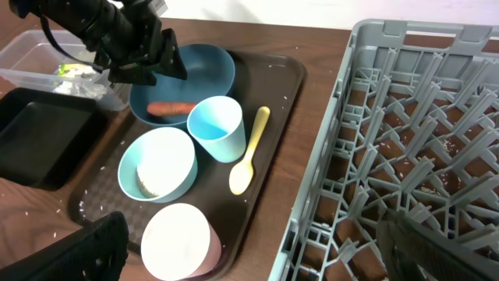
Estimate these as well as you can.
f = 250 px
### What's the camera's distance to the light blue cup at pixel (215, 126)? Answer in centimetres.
about 39.0 cm

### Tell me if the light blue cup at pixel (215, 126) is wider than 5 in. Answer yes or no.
no

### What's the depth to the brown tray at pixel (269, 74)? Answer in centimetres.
about 48.9 cm

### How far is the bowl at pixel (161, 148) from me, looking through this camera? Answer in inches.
about 16.1 in

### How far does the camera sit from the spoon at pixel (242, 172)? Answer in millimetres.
about 379 mm

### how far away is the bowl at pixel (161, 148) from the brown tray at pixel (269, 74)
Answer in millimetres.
about 242 mm

